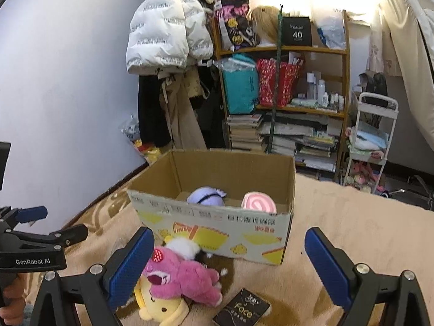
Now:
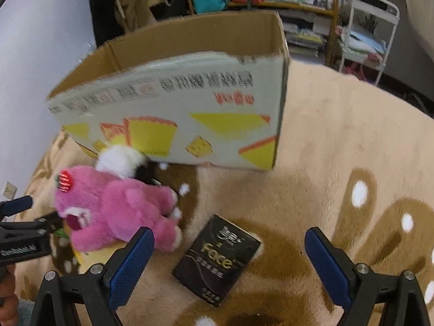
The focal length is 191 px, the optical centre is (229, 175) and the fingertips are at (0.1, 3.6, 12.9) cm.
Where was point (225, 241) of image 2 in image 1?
[249, 302]
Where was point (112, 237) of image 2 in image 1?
[180, 293]
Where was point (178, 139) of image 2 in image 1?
[226, 243]
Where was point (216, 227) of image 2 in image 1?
[244, 295]
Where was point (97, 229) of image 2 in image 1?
[172, 286]
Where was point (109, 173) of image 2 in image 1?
[178, 254]
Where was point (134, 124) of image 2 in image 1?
[201, 230]
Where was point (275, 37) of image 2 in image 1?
[289, 182]
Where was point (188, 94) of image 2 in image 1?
[241, 224]
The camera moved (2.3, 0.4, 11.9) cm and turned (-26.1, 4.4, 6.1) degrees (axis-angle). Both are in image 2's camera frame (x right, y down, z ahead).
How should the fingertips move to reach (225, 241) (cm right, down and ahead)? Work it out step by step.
In image 1: (249, 302)
Lens distortion: too large to triangulate
Estimated depth ≈ 14.0 cm
Right of the camera ≈ -0.3 cm
Down from the camera ≈ 5.1 cm
From the fingertips = (right, down, depth) − fingertips = (-0.3, 5.1, 14.0) − (0.1, 3.6, 12.9) = (-0.4, 1.5, 1.1) cm
Between the fingers? maybe
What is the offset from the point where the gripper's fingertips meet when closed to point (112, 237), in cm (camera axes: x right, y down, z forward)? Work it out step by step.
In image 1: (180, 293)
Lens distortion: too large to triangulate
Estimated depth ≈ 12.4 cm
Right of the camera ≈ -9.3 cm
Down from the camera ≈ 4.9 cm
From the fingertips = (right, down, depth) − fingertips = (-9.3, 4.9, 12.4) − (0.1, 3.6, 12.9) = (-9.4, 1.3, -0.5) cm
Between the fingers? no
